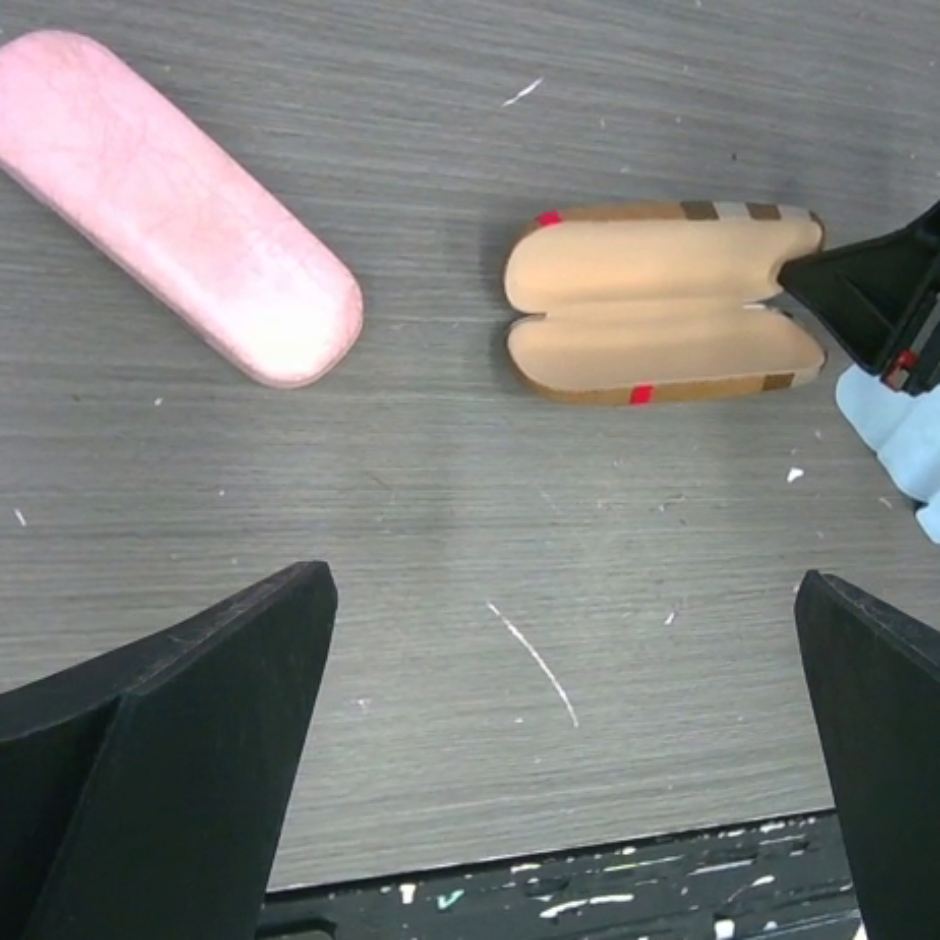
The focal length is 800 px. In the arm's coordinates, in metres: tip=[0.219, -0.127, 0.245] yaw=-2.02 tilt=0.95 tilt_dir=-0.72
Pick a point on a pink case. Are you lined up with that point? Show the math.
Pink case: pixel (66, 116)
Spot straight below the gripper: (388, 533)
Offset right in the picture ≈ -0.125 m
Offset up in the picture ≈ 0.153 m
Picture right, in the arm's axes = (cos(yaw), sin(yaw)) = (cos(-2.02), sin(-2.02)) = (-0.434, -0.901)
Picture up, in the arm's axes = (-sin(yaw), cos(yaw)) = (0.901, -0.434)
Move = offset right × picture right + offset up × picture up = -0.125 × (-0.434, -0.901) + 0.153 × (0.901, -0.434) = (0.192, 0.046) m
Goal = tip + move = (0.219, -0.127) + (0.192, 0.046) = (0.411, -0.081) m
Length of the move = √(0.192² + 0.046²) = 0.197 m
Lined up (within 0.02 m)? 0.197 ≥ 0.02, so no
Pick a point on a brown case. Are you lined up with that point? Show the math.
Brown case: pixel (643, 294)
Spot straight below the gripper: (388, 533)
Offset right in the picture ≈ 0.119 m
Offset up in the picture ≈ 0.119 m
Picture right, in the arm's axes = (cos(yaw), sin(yaw)) = (cos(-2.02), sin(-2.02)) = (-0.434, -0.901)
Picture up, in the arm's axes = (-sin(yaw), cos(yaw)) = (0.901, -0.434)
Move = offset right × picture right + offset up × picture up = 0.119 × (-0.434, -0.901) + 0.119 × (0.901, -0.434) = (0.056, -0.159) m
Goal = tip + move = (0.219, -0.127) + (0.056, -0.159) = (0.275, -0.286) m
Length of the move = √(0.056² + (-0.159)²) = 0.169 m
Lined up (within 0.02 m)? 0.169 ≥ 0.02, so no
